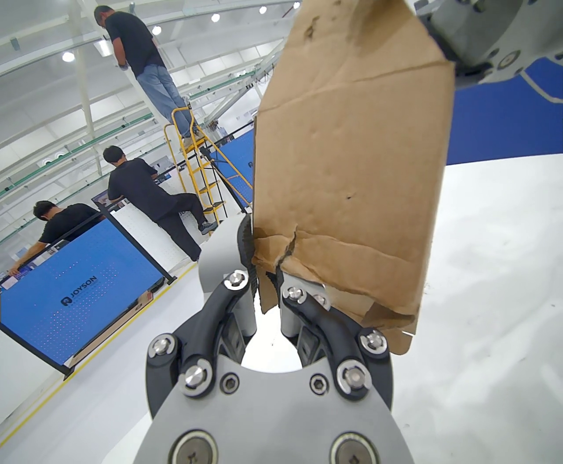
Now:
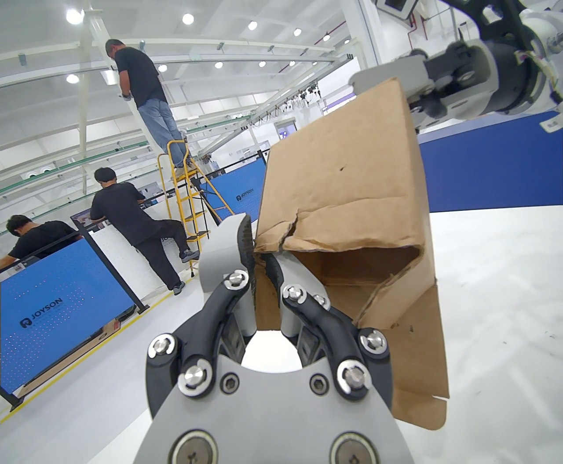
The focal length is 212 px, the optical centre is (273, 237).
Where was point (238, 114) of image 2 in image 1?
[241, 70]
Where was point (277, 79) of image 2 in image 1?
[281, 25]
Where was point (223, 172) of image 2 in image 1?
[231, 138]
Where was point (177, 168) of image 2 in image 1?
[185, 139]
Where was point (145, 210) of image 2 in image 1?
[160, 185]
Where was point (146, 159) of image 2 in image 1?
[154, 132]
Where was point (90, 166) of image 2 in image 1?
[101, 146]
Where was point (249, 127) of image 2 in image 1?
[254, 84]
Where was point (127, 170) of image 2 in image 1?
[137, 146]
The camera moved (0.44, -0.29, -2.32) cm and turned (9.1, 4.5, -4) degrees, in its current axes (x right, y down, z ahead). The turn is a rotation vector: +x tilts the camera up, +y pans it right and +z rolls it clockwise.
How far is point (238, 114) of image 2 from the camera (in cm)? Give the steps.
In image 1: (241, 70)
Lens distortion: too large to triangulate
Depth ≈ 613.0 cm
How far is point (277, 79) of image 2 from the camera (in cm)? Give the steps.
In image 1: (281, 25)
Lens distortion: too large to triangulate
Depth ≈ 621.2 cm
